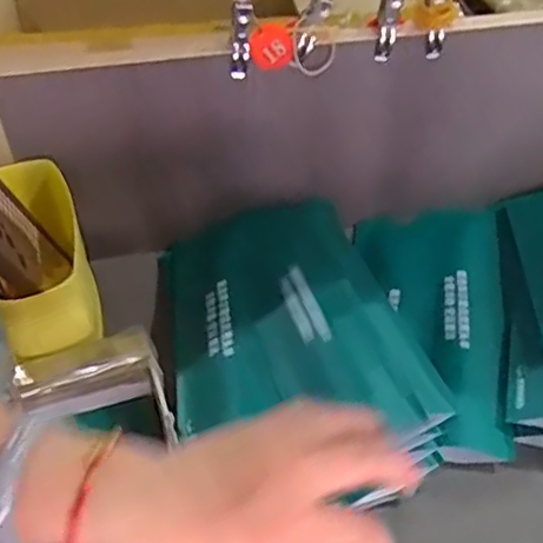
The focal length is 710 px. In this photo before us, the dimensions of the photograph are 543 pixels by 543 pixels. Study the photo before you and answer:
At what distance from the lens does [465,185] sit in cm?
68.3

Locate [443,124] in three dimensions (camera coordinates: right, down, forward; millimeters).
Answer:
(153, -131, 629)

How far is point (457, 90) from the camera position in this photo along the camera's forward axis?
1.981 ft

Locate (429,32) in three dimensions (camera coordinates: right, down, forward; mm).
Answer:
(123, -187, 550)

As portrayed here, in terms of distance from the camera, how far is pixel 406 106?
0.605m

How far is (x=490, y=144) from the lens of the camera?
2.146ft

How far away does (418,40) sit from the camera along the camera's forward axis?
55.7 cm

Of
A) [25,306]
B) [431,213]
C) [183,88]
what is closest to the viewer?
[25,306]

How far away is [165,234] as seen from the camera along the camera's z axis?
0.678m

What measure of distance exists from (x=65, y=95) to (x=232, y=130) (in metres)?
0.137

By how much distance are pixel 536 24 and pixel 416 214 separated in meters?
0.207

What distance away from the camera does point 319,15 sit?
20.89 inches

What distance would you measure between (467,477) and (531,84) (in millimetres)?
337

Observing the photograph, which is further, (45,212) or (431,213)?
(431,213)

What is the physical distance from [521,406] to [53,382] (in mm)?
335

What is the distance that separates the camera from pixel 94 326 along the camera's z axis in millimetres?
518

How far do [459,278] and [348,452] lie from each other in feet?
1.080

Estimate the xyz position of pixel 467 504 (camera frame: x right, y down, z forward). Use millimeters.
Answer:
(136, 162, 499)

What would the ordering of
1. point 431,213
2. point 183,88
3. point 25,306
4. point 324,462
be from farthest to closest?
point 431,213
point 183,88
point 25,306
point 324,462

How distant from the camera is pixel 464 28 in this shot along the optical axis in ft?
1.825

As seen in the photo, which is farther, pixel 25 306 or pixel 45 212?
pixel 45 212

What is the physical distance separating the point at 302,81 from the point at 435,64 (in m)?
0.112

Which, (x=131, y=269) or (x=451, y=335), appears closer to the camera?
(x=451, y=335)
